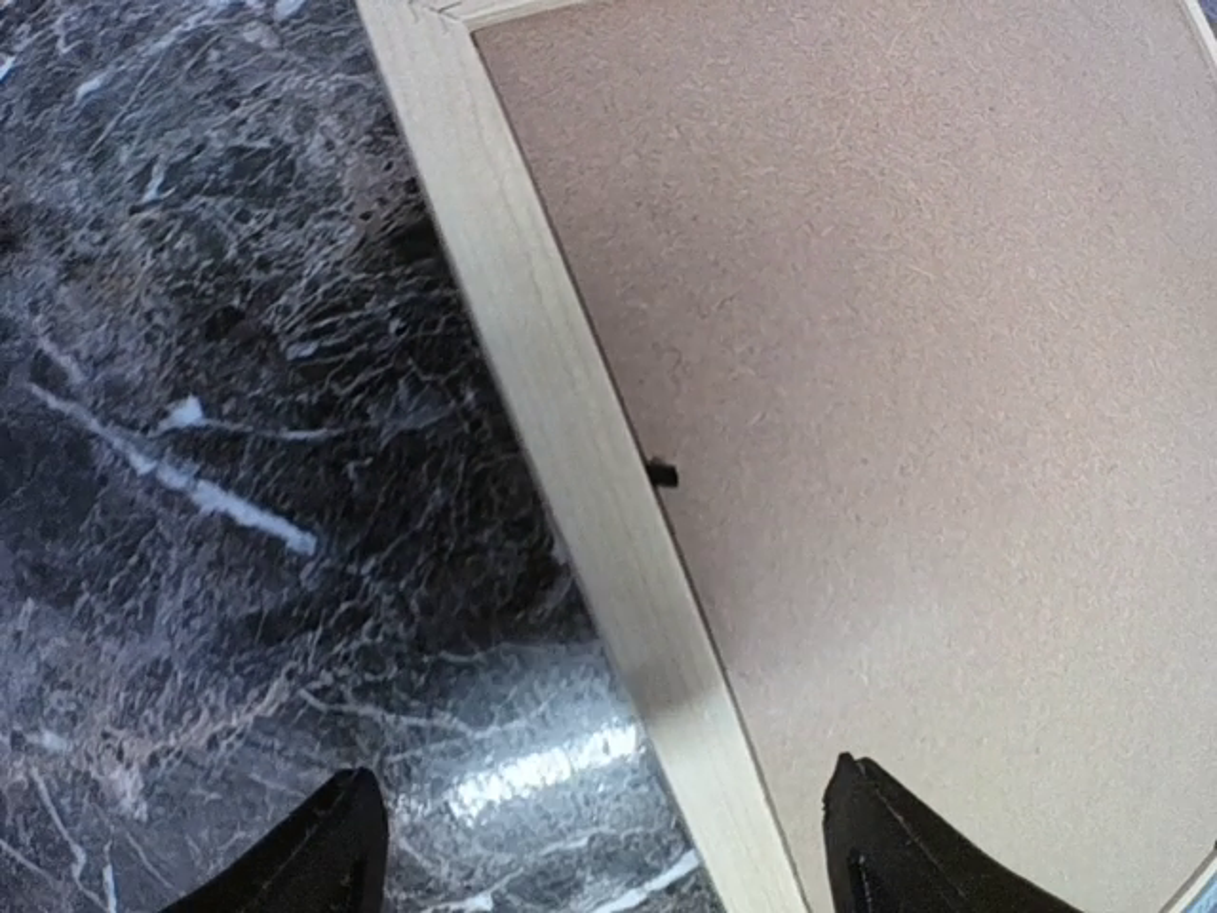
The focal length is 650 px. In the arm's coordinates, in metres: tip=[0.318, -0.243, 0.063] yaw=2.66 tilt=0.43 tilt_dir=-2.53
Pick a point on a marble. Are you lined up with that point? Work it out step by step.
Marble: pixel (286, 571)
Going straight down, the gripper lands at: (560, 691)
Offset right in the picture ≈ -0.059 m
Offset up in the picture ≈ 0.030 m
Picture right, in the arm's axes = (cos(yaw), sin(yaw)) = (cos(2.66), sin(2.66)) = (-0.886, 0.463)
Picture up, in the arm's axes = (-sin(yaw), cos(yaw)) = (-0.463, -0.886)
Move = offset right × picture right + offset up × picture up = -0.059 × (-0.886, 0.463) + 0.030 × (-0.463, -0.886) = (0.038, -0.054) m
Target = tip + move = (0.318, -0.243) + (0.038, -0.054) = (0.356, -0.297) m
Length of the move = √(0.038² + (-0.054)²) = 0.066 m
Lined up (within 0.02 m)? 0.066 ≥ 0.02, so no
